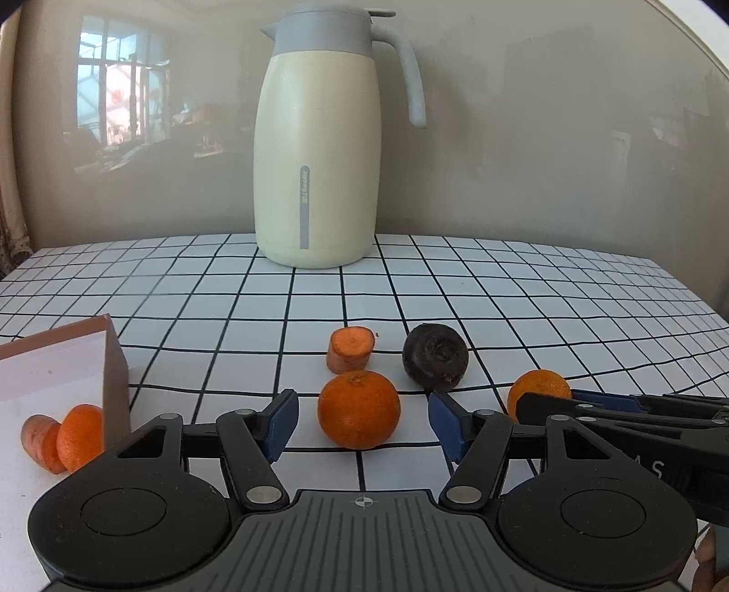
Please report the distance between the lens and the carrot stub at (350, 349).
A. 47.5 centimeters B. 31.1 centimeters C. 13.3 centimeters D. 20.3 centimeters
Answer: D
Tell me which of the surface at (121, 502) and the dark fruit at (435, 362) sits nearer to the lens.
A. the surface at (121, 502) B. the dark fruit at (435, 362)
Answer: A
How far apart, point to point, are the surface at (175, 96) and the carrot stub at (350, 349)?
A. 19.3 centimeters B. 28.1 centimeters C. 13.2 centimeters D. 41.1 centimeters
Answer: D
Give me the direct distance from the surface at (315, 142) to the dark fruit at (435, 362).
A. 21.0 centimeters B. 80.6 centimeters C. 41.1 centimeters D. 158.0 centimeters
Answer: A
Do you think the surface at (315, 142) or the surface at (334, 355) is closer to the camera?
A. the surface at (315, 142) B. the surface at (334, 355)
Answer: B
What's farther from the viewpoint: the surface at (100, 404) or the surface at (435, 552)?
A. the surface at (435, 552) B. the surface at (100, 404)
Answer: B
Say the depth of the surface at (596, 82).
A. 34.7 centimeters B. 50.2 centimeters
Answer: A
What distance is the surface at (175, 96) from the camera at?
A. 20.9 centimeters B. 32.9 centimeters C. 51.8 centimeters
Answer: B
